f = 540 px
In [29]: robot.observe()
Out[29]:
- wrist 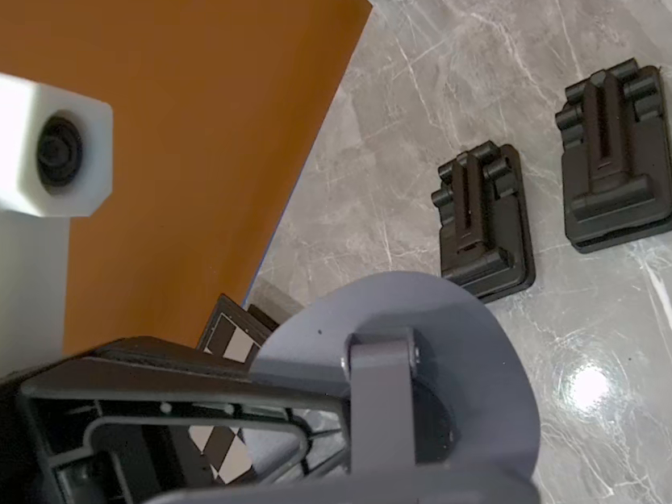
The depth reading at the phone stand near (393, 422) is 13 centimetres.
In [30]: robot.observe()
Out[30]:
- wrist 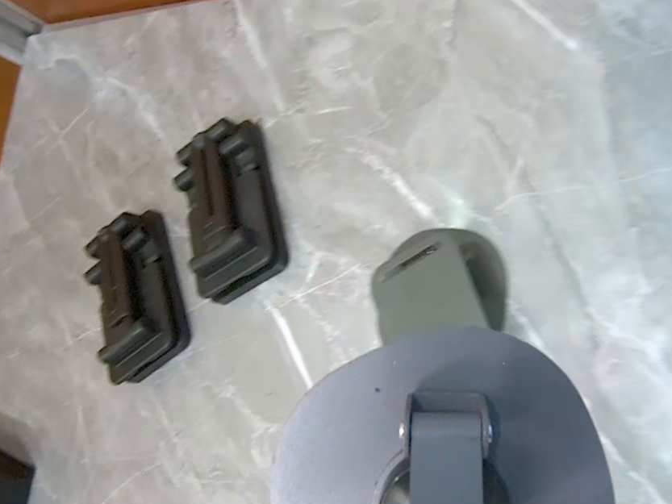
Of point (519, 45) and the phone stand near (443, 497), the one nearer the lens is the phone stand near (443, 497).
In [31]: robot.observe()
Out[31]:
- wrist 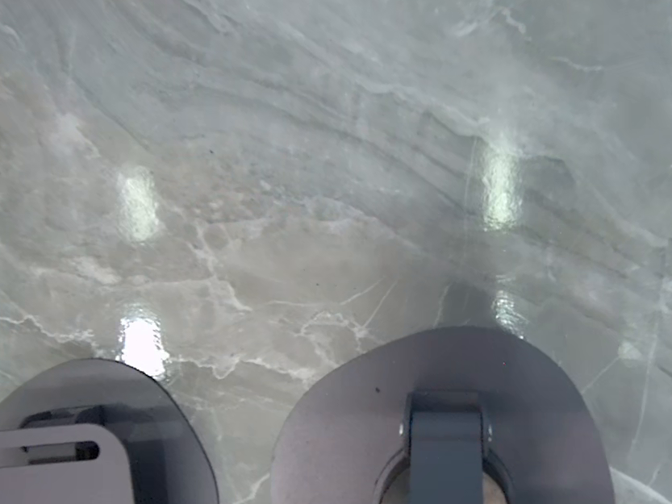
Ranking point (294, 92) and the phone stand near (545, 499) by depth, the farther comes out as point (294, 92).
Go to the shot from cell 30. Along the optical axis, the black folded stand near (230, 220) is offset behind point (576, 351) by 14 centimetres.
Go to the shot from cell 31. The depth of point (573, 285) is 16 centimetres.
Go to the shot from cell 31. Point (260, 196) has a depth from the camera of 19 centimetres.
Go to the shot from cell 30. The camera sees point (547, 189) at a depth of 29 centimetres.
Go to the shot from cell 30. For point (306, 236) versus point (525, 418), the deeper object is point (306, 236).
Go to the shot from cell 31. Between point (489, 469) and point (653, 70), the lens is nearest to point (489, 469).
